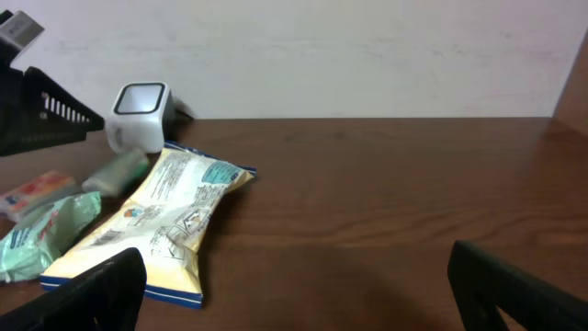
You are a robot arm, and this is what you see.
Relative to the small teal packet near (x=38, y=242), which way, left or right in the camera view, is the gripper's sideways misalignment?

right

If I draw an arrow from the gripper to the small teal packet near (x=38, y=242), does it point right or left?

left

